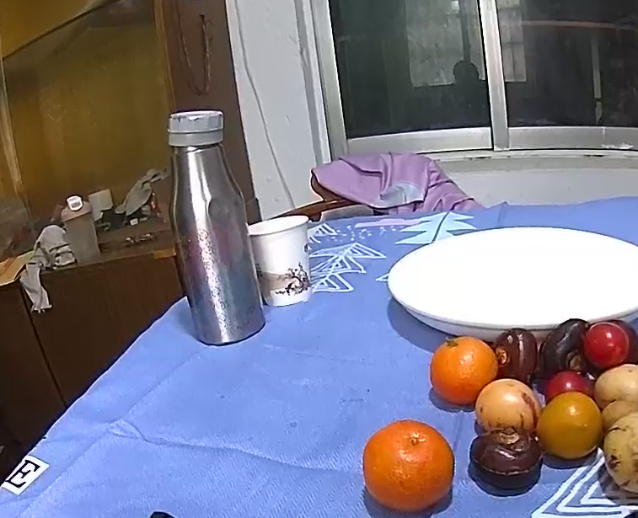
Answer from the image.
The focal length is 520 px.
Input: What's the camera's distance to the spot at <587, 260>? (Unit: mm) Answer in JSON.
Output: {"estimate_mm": 493}
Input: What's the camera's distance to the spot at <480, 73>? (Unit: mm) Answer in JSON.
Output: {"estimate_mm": 1590}
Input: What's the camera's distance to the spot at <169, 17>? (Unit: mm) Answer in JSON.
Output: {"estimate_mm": 1241}
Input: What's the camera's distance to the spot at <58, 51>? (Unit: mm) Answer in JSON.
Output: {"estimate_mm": 1473}
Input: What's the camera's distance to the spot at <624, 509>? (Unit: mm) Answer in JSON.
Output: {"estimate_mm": 203}
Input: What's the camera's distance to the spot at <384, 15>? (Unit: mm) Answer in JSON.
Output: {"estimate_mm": 1632}
